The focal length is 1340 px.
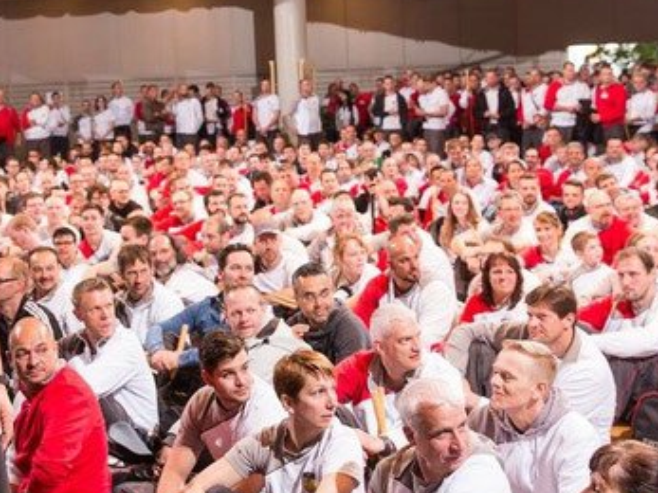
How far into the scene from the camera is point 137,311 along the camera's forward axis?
7174mm

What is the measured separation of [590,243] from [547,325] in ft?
8.41

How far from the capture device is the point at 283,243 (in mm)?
8731

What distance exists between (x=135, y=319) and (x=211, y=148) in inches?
436

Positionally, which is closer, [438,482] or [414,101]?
[438,482]

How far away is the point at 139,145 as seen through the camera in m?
19.4

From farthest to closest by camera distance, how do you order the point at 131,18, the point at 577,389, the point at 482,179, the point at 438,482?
the point at 131,18, the point at 482,179, the point at 577,389, the point at 438,482

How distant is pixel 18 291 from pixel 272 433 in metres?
2.95

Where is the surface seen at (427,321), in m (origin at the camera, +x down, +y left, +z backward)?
(0.36, -0.48, -6.57)

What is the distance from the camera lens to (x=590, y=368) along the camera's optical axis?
5.13 m

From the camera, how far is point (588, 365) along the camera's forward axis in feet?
16.9

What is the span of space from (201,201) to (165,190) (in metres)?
0.89

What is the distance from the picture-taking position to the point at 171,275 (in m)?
8.12

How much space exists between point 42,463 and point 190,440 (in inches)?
21.6

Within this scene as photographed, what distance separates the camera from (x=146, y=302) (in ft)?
23.6

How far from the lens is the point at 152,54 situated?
23.1 meters

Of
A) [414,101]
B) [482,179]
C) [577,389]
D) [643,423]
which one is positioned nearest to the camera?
[577,389]

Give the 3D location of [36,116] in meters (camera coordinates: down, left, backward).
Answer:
(-1.91, 4.30, -19.62)

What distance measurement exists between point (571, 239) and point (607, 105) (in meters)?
8.02

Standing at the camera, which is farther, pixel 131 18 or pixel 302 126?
pixel 131 18

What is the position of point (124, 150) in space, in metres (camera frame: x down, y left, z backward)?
(-1.26, 2.69, -17.57)

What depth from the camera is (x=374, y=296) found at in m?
7.07

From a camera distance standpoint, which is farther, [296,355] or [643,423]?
[643,423]
